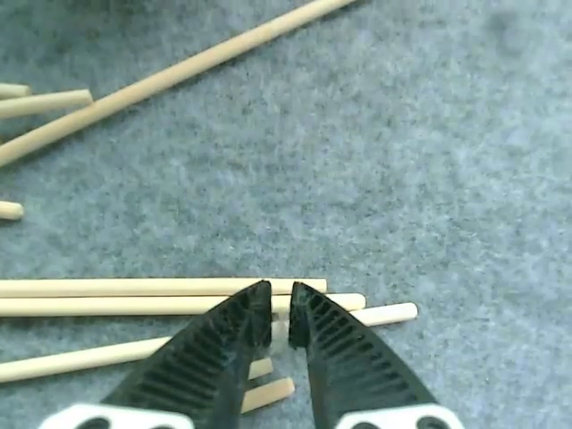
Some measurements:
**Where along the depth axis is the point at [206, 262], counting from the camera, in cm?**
13.7 centimeters.

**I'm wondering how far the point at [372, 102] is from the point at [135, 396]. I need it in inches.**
4.8 inches.

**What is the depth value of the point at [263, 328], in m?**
0.114 meters.

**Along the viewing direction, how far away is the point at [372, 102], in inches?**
6.0 inches.

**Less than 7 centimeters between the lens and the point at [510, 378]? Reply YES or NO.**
NO.

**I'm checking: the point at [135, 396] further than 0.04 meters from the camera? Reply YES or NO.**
YES.

